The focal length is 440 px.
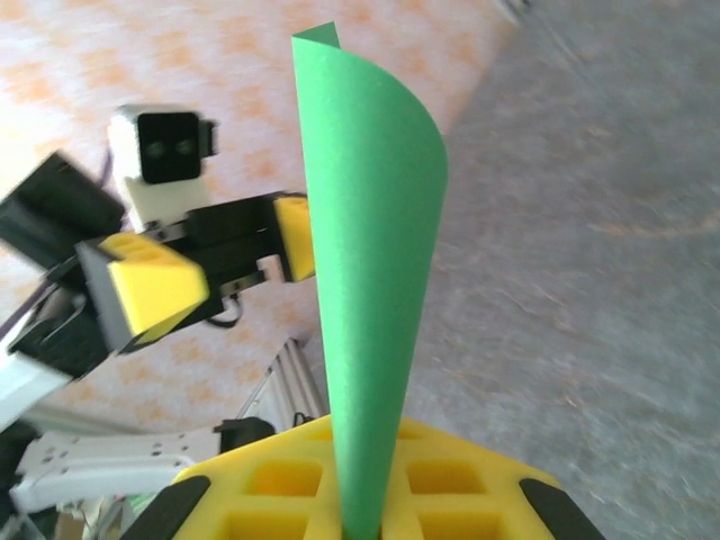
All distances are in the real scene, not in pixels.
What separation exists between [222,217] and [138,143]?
65mm

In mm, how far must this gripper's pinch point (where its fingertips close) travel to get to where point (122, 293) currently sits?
147

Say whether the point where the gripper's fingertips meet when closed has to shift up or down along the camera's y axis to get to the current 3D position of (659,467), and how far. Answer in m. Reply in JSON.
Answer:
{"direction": "down", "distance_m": 0.103}

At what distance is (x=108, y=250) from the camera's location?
0.20 metres

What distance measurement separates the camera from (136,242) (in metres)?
0.22

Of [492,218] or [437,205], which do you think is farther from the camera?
[492,218]

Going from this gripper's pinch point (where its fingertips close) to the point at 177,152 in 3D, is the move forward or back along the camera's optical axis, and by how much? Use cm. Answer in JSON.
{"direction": "forward", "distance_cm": 16.5}

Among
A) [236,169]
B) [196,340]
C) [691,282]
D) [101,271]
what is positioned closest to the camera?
[101,271]

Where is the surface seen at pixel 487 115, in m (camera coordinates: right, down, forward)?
(0.183, -0.225, 0.652)

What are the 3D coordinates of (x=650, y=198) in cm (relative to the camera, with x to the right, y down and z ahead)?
(25.6, -6.1, 39.0)

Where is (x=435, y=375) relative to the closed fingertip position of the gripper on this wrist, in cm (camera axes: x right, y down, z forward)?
(8.1, 8.9, 40.9)

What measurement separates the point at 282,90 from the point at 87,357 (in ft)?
1.64

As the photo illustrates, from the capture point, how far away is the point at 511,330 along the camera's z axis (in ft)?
1.47

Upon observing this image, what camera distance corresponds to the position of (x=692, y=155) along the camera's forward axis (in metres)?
0.38

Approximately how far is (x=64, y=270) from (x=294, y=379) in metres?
0.51

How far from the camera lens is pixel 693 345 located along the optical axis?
31.4cm

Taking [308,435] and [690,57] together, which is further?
[690,57]

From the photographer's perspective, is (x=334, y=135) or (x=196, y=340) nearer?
(x=334, y=135)

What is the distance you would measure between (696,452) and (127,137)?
0.40 meters

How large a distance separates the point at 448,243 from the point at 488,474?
538 mm

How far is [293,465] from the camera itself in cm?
7.1

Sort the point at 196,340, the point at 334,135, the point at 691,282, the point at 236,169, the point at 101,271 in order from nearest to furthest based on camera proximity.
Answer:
the point at 334,135
the point at 101,271
the point at 691,282
the point at 236,169
the point at 196,340

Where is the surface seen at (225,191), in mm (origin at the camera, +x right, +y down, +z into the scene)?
(-225, -121, 710)

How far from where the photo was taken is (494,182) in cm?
57.1

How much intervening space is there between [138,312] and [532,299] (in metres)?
0.37

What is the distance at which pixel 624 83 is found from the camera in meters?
0.47

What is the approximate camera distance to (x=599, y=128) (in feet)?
1.55
